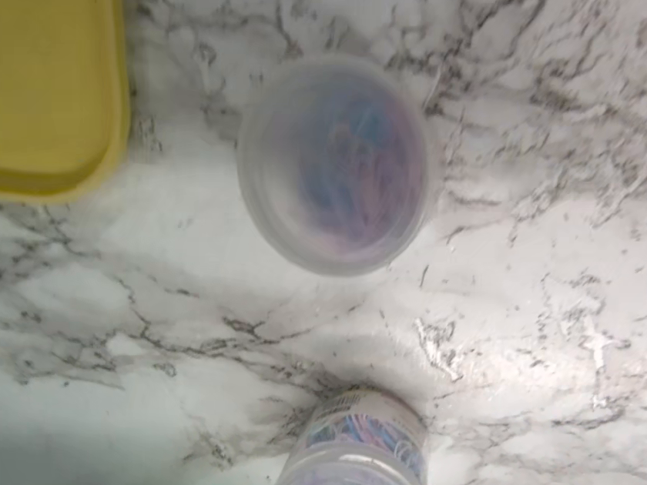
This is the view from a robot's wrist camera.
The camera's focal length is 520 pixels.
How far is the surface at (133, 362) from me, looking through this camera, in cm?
24.1 centimetres
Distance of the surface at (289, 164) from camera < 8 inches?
yes
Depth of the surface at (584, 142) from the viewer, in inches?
7.2 inches
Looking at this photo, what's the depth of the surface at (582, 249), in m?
0.190 metres
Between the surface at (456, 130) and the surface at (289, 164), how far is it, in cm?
7.0 centimetres
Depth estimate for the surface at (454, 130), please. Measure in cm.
19.3 centimetres
